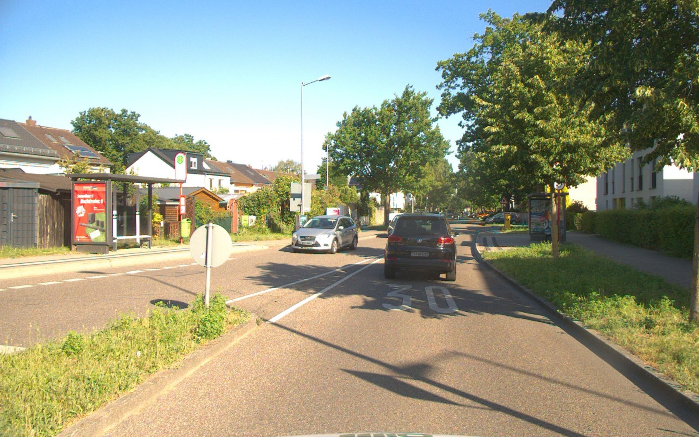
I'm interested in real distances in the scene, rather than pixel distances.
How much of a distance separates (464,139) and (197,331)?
143 ft

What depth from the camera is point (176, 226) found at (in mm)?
26069

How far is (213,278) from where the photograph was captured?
13523mm

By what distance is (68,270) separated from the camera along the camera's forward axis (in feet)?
47.1

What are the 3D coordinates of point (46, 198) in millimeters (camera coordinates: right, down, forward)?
(-9764, -498, 18593)

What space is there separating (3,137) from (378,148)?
32573mm

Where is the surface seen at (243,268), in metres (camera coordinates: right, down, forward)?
(-3.02, 1.39, 15.93)

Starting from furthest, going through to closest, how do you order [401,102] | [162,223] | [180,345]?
1. [401,102]
2. [162,223]
3. [180,345]

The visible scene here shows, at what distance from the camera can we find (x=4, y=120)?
45814 mm

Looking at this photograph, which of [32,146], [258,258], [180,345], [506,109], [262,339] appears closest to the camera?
[180,345]

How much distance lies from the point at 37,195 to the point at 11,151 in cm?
2725

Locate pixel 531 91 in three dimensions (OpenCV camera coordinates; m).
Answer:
(5.12, -3.42, 17.06)

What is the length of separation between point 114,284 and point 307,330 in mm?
6019

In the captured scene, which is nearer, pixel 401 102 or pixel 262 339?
pixel 262 339

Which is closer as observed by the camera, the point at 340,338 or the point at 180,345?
the point at 180,345

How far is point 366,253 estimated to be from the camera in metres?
23.3

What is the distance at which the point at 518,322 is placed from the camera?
898 centimetres

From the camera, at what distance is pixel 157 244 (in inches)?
894

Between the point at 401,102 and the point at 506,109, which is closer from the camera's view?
the point at 506,109

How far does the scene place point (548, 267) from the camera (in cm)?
1596

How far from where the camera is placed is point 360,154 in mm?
60619

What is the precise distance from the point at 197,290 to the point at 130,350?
5.75m

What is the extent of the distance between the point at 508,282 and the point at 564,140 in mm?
4364
